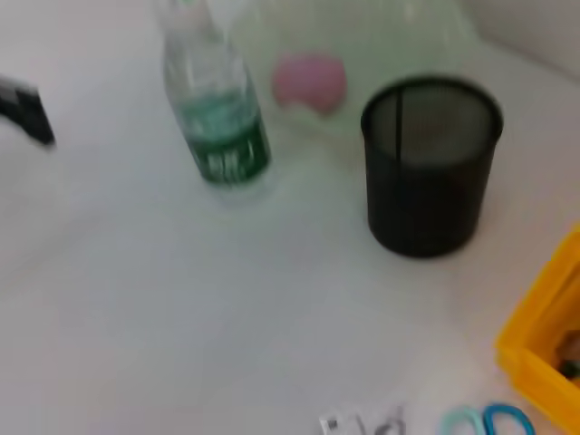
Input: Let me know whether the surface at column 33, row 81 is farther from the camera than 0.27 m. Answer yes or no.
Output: yes
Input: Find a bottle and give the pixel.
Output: column 217, row 109
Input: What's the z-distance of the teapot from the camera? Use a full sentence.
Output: This photo doesn't show any teapot.
